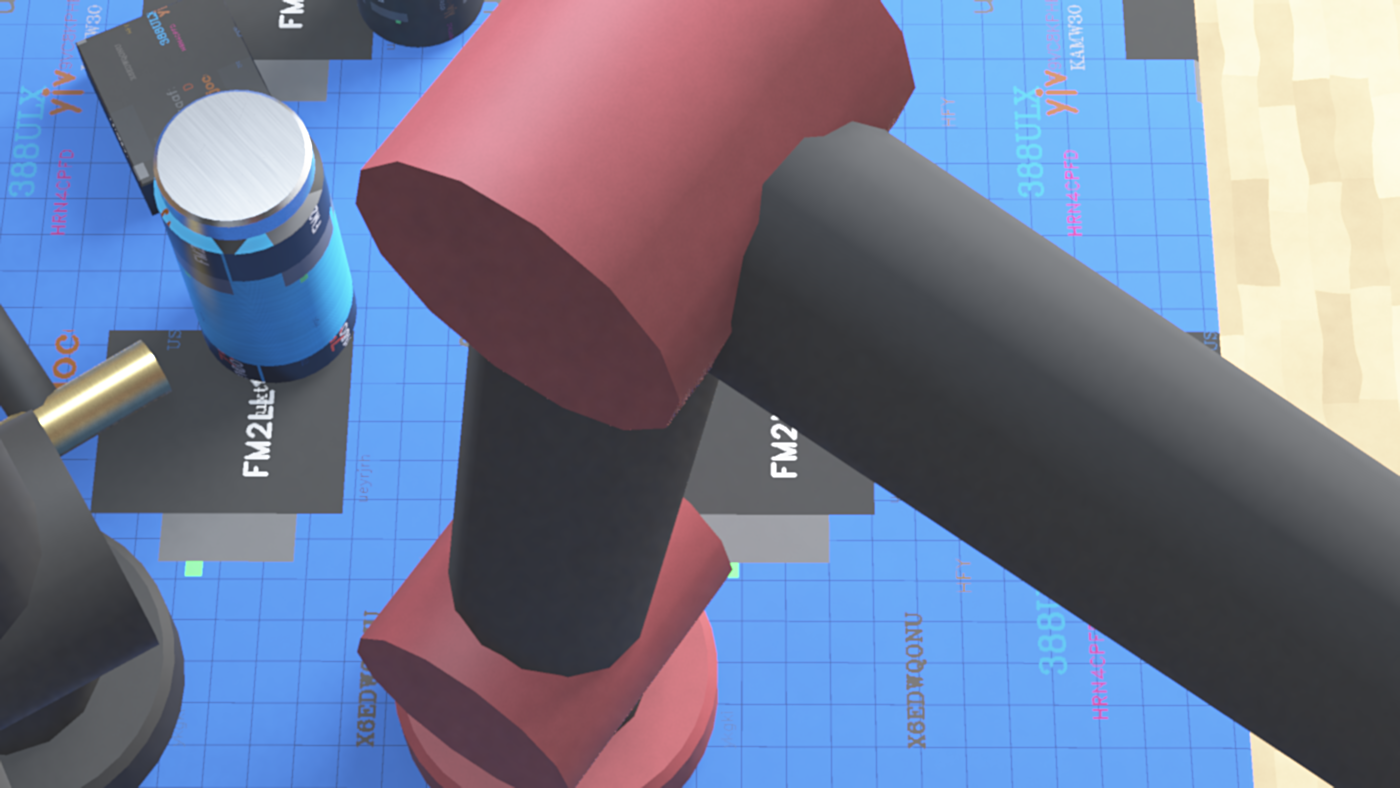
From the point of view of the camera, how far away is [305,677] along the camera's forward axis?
130.2 centimetres

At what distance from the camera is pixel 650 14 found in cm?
76.6

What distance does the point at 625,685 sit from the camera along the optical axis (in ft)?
3.858

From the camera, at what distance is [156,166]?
48.93 inches

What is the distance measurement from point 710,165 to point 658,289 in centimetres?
3.5

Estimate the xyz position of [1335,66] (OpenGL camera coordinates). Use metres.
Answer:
(0.505, 0.260, -2.389)

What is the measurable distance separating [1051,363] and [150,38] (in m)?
0.740

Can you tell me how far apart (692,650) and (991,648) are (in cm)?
13.5

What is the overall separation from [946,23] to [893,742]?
0.365m

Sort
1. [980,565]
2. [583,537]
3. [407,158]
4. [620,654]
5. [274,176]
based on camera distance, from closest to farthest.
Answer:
1. [407,158]
2. [583,537]
3. [620,654]
4. [274,176]
5. [980,565]

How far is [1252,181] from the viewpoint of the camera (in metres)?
2.344

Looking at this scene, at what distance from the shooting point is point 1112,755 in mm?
1283

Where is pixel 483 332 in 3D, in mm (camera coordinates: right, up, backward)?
(-59, 17, -822)

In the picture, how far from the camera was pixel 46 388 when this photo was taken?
4.393 feet

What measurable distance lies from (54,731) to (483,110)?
576 millimetres

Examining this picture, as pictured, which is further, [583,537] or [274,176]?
[274,176]

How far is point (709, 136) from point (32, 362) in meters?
0.662

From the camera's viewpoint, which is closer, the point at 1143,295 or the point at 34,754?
the point at 34,754

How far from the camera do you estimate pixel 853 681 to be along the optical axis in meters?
1.298

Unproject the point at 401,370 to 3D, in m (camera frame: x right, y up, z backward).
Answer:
(-0.136, 0.011, -1.366)

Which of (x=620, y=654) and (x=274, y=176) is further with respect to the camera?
(x=274, y=176)

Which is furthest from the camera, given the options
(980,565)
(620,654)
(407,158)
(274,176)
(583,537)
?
(980,565)

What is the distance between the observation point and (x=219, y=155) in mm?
1244
